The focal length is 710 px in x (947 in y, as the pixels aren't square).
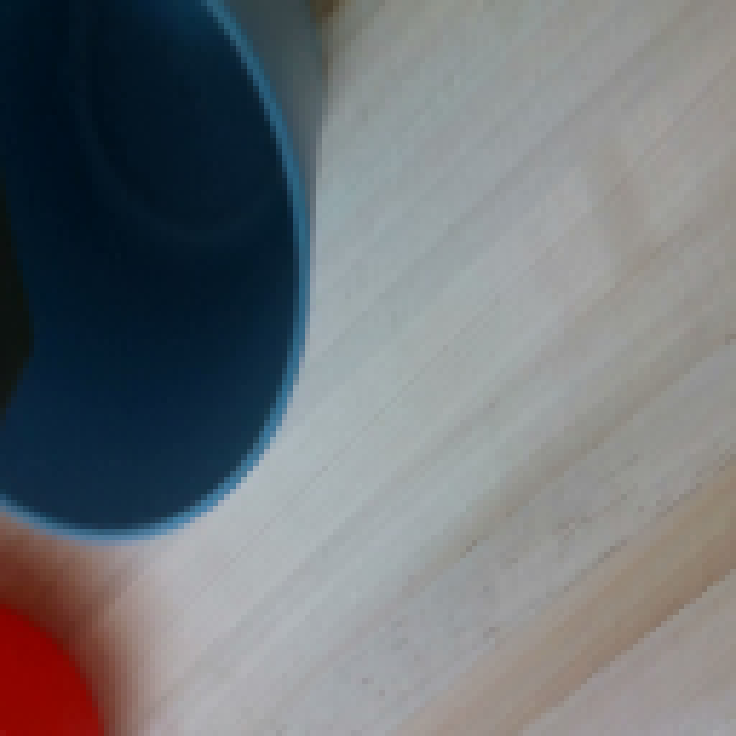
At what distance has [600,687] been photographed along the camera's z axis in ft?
0.95

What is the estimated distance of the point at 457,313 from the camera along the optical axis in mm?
237

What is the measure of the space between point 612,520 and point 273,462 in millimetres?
127

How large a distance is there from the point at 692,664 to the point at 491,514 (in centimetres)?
10.0

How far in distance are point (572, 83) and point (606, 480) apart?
0.11m

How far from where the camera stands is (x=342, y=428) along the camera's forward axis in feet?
0.82

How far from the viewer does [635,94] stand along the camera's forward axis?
8.47 inches

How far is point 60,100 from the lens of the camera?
0.682 feet

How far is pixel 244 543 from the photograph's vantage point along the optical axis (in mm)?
266

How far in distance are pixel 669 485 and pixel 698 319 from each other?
0.05m

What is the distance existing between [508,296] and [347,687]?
0.450ft

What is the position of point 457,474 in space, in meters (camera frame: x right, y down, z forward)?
(0.032, 0.029, 0.258)

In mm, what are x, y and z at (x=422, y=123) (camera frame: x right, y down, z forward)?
(16, -55, 217)

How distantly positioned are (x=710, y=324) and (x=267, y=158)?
0.498 feet

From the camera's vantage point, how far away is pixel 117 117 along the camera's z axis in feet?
0.72

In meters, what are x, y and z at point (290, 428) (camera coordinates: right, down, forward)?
(-0.028, 0.016, 0.251)

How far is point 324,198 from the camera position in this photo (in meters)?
0.23

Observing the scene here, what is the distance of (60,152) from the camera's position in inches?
8.12
